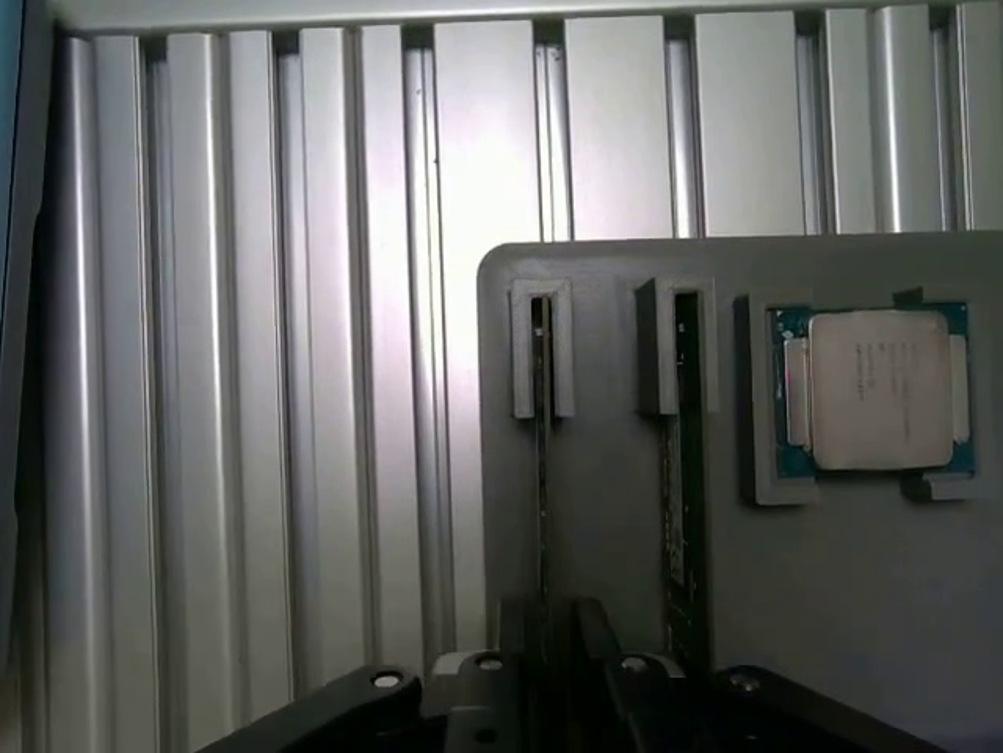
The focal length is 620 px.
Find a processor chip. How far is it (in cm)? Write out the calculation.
Pixel: (879, 364)
Opposite edges: (877, 311), (884, 469)
Span in the image = √((884 - 877)² + (469 - 311)²) = 158 px
Actual span ≈ 4.2 cm
Depth = focal length × actual span / span in the image = 620 × 4.2 / 158 = 16.5 cm
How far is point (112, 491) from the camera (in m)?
0.183
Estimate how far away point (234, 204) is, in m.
0.185
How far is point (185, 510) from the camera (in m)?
0.183
